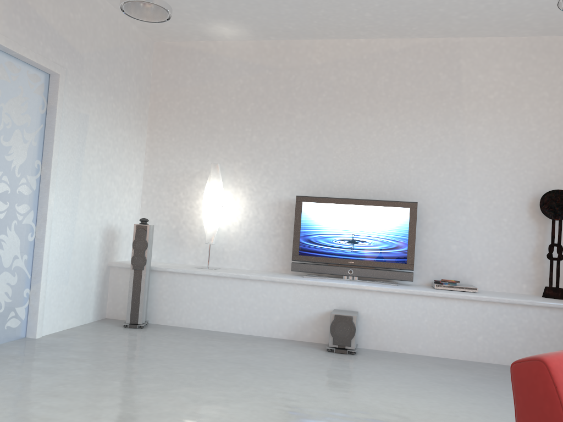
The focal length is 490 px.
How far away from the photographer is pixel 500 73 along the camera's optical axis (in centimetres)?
547

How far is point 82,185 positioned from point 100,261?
92cm

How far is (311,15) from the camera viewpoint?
5.29 metres

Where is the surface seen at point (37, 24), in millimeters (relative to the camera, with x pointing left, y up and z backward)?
(2146, 1639, -4282)

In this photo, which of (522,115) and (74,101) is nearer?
(74,101)

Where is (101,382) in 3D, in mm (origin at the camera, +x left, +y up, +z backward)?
(1259, -1201, -3419)

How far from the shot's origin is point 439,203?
553cm

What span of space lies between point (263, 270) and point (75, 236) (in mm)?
2145

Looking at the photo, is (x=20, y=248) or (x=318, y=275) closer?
(x=20, y=248)

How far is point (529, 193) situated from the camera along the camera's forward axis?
5.34 metres

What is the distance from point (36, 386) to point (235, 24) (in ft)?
13.9

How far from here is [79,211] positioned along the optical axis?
5034mm

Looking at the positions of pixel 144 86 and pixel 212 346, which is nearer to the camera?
pixel 212 346

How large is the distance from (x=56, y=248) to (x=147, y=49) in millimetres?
2884

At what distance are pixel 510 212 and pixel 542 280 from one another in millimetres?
801

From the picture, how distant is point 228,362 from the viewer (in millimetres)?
4149

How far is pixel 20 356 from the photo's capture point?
3.88 meters

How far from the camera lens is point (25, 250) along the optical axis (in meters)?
4.43

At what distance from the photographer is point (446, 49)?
561cm

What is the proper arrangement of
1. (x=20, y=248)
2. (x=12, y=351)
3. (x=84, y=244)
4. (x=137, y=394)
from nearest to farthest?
(x=137, y=394) → (x=12, y=351) → (x=20, y=248) → (x=84, y=244)

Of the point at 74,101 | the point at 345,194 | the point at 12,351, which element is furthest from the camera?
the point at 345,194

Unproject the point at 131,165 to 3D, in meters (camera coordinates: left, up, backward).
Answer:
(1.85, 0.56, -5.99)

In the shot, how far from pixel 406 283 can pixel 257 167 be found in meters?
2.23
